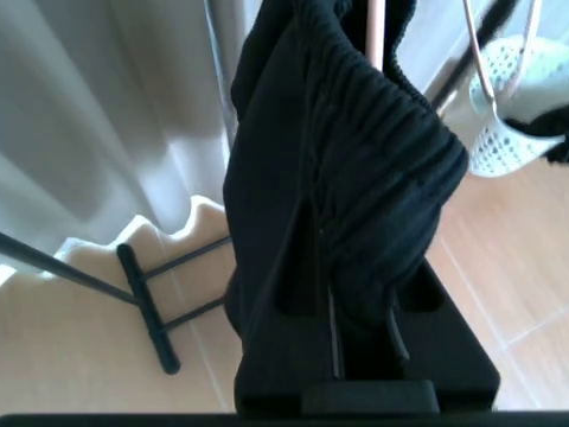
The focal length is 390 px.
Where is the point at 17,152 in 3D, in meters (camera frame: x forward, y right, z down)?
(0.714, -0.469, -0.108)

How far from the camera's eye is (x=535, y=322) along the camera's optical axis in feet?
3.86

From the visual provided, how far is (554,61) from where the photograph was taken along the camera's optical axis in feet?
3.94

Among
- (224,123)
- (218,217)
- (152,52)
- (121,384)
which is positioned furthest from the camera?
(218,217)

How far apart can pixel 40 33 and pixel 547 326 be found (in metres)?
1.46

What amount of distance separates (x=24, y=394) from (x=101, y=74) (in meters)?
0.92

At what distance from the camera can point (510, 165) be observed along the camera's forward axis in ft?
4.03

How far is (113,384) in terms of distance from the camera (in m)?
1.08

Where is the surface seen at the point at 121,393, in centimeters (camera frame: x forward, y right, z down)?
(107.4, -43.9, 48.8)

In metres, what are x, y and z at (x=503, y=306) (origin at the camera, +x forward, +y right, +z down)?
(1.194, 0.711, 0.303)

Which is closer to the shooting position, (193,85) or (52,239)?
(193,85)

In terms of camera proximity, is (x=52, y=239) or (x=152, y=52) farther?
(x=52, y=239)

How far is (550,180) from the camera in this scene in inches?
54.16

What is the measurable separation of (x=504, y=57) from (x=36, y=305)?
64.17 inches

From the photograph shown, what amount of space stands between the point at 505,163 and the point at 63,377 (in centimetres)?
146.2

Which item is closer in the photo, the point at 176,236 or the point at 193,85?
the point at 193,85

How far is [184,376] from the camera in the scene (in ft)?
3.58

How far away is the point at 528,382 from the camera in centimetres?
110.9

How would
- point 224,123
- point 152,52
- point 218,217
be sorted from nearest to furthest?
1. point 152,52
2. point 224,123
3. point 218,217

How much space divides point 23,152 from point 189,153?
1.130 feet

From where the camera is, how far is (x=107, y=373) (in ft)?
3.59

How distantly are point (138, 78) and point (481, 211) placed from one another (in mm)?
1163

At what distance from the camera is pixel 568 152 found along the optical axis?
3.564 ft
